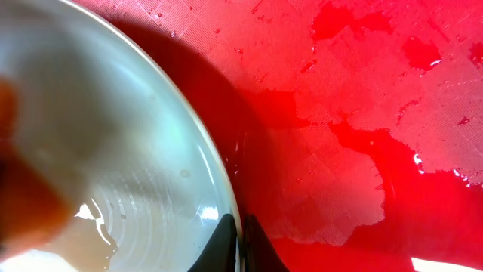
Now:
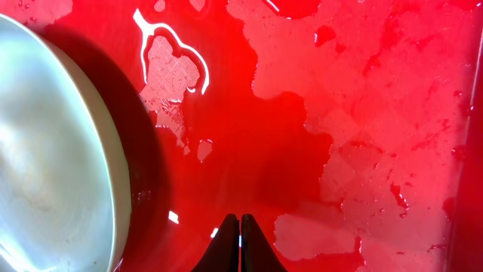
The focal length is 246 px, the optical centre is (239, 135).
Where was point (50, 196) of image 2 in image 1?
[103, 250]
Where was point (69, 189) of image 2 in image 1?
[132, 245]
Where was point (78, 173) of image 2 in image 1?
[149, 229]
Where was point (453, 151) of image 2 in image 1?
out of view
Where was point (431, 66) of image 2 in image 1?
out of view
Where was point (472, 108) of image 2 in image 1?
out of view
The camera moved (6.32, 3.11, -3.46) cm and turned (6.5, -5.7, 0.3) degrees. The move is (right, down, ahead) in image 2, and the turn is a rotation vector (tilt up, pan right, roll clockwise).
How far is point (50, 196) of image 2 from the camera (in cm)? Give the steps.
Same point in image 1: (103, 250)
Lens distortion: small
With the camera's turn undone = (103, 250) rotated by (-6.5, 5.7, -0.3) degrees = (127, 280)
Parallax in y = 280 - 196 = 84 px
Pixels from centre = 280 - 135 = 145 px
Depth = (focal length * move down - pixels from centre * move ahead) / parallax = (246 * 3.11 - 145 * (-3.46)) / 84 = (765.06 - (-501.7)) / 84 = 1266.76 / 84 = 15.1 cm
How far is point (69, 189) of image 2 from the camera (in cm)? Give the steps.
Same point in image 1: (132, 245)
Lens distortion: small
With the camera's turn undone = (132, 245) rotated by (-6.5, 5.7, -0.3) degrees = (155, 276)
Parallax in y = 276 - 189 = 87 px
Pixels from centre = 276 - 135 = 141 px
Depth = (focal length * move down - pixels from centre * move ahead) / parallax = (246 * 3.11 - 141 * (-3.46)) / 87 = (765.06 - (-487.86)) / 87 = 1252.92 / 87 = 14.4 cm
